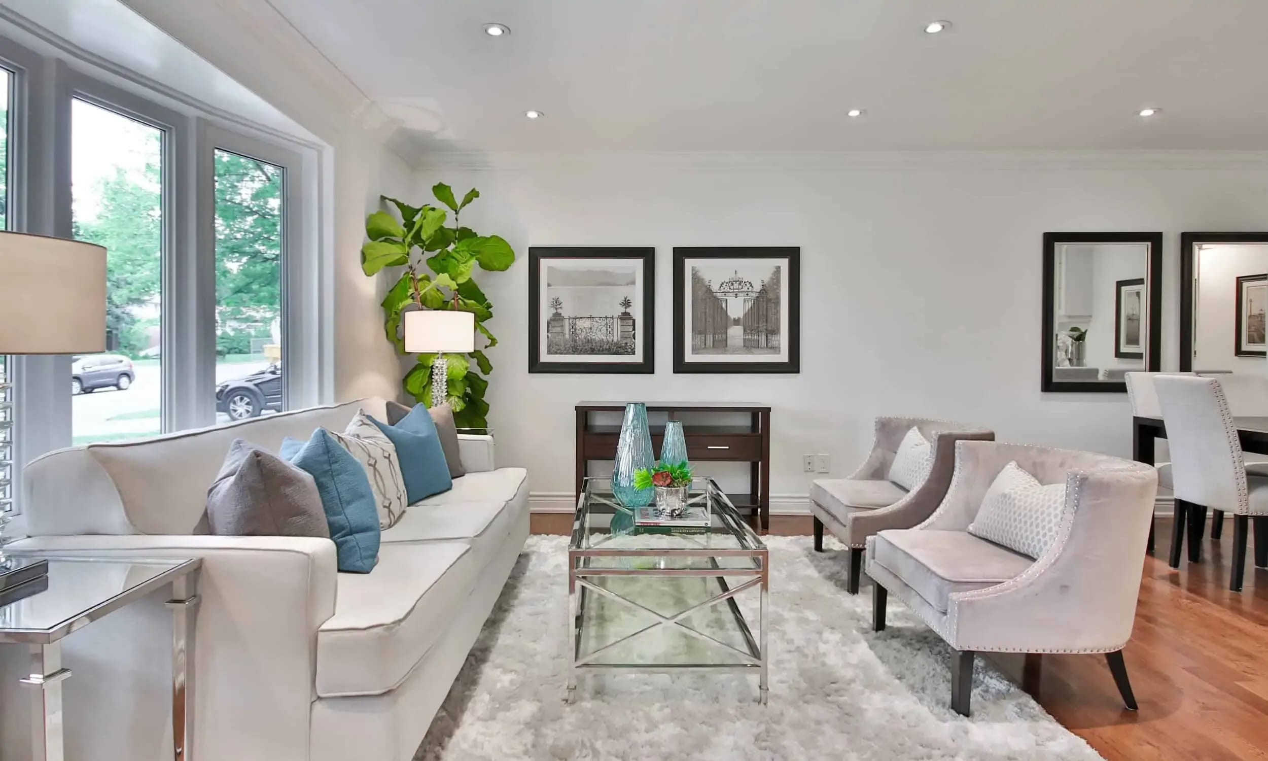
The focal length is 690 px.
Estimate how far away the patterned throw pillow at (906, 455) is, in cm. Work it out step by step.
Edge pixels: (918, 427), (891, 481)
Physical size ~ 28.7 cm
Size in the image = sqrt((918 - 891)**2 + (481 - 427)**2) = 60 px
Depth = focal length * physical size / size in the image = 690 * 28.7 / 60 = 330.1 cm
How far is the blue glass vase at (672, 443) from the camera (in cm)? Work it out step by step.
Edge pixels: (669, 421), (675, 465)
Physical size ~ 17.9 cm
Size in the image = sqrt((675 - 669)**2 + (465 - 421)**2) = 44 px
Depth = focal length * physical size / size in the image = 690 * 17.9 / 44 = 280.7 cm
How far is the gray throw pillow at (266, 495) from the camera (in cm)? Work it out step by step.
Edge pixels: (205, 511), (324, 511)
Physical size ~ 30.9 cm
Size in the image = 324 - 205 = 119 px
Depth = focal length * physical size / size in the image = 690 * 30.9 / 119 = 179.2 cm
